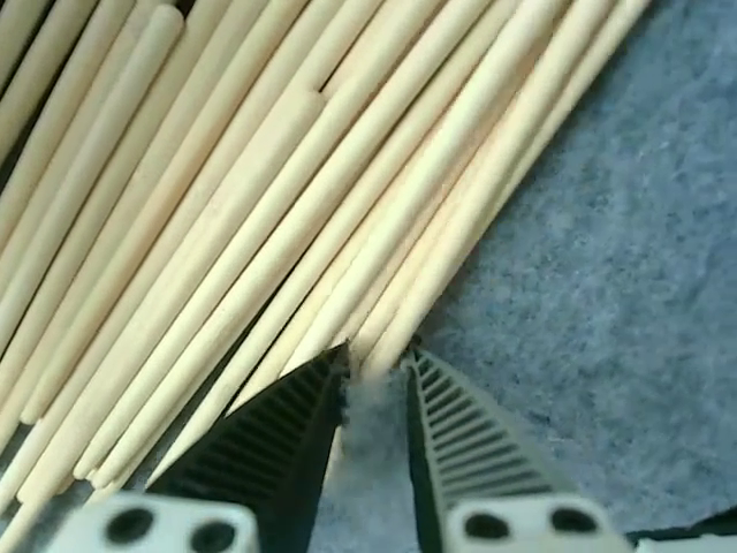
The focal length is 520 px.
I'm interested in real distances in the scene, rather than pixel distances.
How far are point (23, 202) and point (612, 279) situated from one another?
13.3 cm

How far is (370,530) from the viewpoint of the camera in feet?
0.493

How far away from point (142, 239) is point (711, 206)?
0.401 ft

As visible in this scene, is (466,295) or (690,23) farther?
(466,295)

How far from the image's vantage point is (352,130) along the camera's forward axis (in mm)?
104

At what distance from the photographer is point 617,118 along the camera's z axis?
10.1cm

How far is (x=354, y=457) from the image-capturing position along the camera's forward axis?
14.0cm

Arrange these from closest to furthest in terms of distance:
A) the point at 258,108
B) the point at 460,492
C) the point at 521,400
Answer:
the point at 460,492 < the point at 258,108 < the point at 521,400

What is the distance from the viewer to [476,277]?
117mm

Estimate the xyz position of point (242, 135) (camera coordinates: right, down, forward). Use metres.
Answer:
(-0.026, -0.029, 0.109)

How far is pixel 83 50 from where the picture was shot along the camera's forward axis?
10.5 cm

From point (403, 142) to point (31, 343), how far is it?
0.107 m

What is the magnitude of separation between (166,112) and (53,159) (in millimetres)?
29

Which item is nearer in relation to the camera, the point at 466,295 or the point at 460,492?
the point at 460,492

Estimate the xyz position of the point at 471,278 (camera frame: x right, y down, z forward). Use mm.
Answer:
(24, 1, 117)

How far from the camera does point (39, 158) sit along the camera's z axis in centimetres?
11.4

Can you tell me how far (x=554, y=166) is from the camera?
106 mm

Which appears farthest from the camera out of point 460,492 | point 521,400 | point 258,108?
point 521,400

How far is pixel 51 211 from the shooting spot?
118mm

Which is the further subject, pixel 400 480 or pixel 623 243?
pixel 400 480

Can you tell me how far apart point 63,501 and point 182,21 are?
0.467ft

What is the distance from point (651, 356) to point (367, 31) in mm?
95

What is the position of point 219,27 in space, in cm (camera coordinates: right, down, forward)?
(-2.9, -4.8, 10.2)
